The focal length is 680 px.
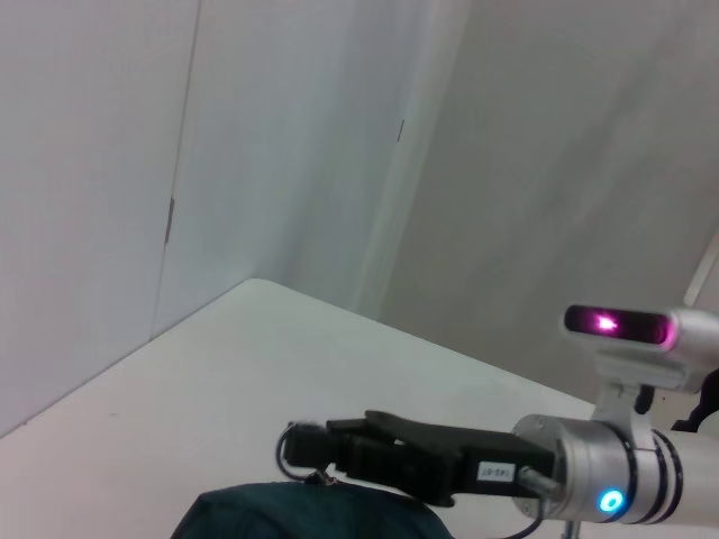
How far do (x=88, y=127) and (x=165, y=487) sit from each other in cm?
25.3

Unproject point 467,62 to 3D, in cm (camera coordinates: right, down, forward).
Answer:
(23.1, -42.5, 138.8)

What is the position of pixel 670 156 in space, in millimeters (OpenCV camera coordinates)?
(639, -235, 1394)

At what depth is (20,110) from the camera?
15.65 inches

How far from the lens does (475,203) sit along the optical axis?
4.832 feet

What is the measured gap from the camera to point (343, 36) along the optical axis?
79.5 centimetres

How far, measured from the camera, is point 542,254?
1487 mm

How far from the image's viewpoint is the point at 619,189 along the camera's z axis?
142.4cm

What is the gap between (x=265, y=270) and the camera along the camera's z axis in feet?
2.803

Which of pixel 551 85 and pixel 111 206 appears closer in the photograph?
pixel 111 206

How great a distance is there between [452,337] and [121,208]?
1144 mm

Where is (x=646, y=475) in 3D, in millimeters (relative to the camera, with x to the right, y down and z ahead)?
(172, 119, 406)

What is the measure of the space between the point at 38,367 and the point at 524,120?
1.139 m

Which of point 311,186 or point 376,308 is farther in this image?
point 376,308

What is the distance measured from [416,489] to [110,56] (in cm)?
33.2

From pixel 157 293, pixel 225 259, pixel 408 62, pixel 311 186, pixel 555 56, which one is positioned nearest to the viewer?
pixel 157 293

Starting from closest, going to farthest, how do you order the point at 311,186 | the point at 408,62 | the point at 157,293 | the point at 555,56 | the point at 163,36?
the point at 163,36 < the point at 157,293 < the point at 311,186 < the point at 408,62 < the point at 555,56

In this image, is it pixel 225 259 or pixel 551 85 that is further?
pixel 551 85

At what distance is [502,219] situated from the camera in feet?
4.840

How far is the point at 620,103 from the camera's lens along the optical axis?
137.5 cm

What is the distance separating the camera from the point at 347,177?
101.1cm

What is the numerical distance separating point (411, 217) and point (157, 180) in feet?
3.255

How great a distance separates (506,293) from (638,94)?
0.484 m
